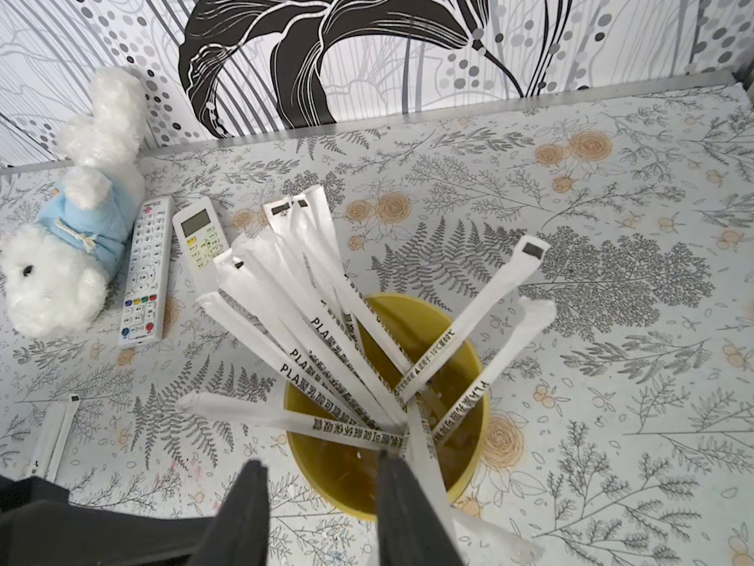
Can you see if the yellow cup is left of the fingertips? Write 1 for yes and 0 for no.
0

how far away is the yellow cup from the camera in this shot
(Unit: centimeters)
27.8 cm.

